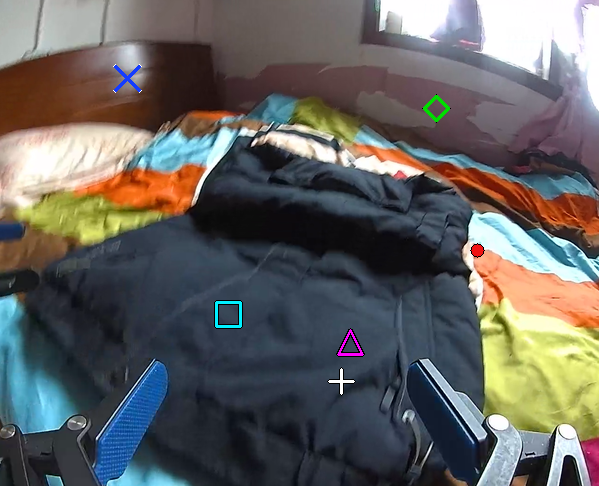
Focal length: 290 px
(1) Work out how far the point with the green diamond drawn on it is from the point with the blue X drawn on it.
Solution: 135.5 cm.
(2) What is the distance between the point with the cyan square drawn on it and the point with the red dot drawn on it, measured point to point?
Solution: 46.8 cm.
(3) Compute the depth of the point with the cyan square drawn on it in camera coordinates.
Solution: 24.8 cm.
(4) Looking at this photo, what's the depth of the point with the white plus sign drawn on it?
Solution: 17.4 cm.
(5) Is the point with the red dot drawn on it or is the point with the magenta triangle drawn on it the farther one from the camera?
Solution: The point with the red dot drawn on it.
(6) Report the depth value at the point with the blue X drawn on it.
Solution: 97.5 cm.
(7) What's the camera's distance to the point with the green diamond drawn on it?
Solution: 107.2 cm.
